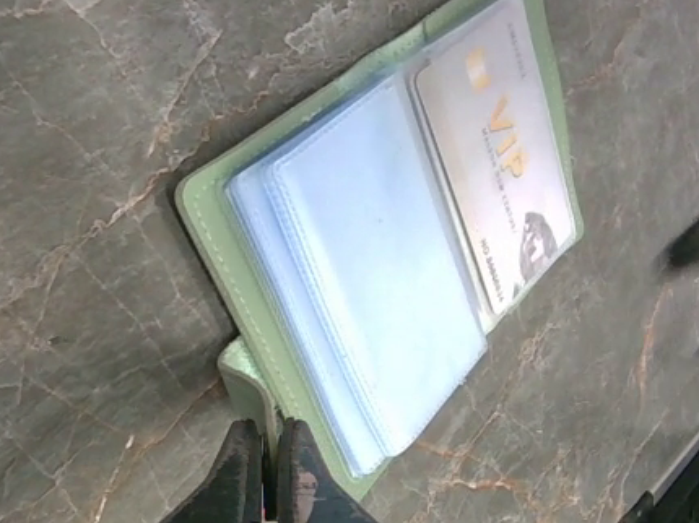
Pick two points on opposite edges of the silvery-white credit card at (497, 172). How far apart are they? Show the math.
True size ≈ 8.8 cm
Edge pixels: (463, 27), (525, 286)
Size in the image = sqrt((525 - 463)^2 + (286 - 27)^2) = 266 px
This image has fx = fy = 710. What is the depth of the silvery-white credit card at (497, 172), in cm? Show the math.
Depth = focal length * true size / size in the image = 710 * 8.8 / 266 = 23.5 cm
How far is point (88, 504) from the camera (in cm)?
15.7
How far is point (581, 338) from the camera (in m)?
0.299
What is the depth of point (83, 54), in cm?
14.4
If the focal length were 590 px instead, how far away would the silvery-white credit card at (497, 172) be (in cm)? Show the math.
Depth = focal length * true size / size in the image = 590 * 8.8 / 266 = 19.5 cm
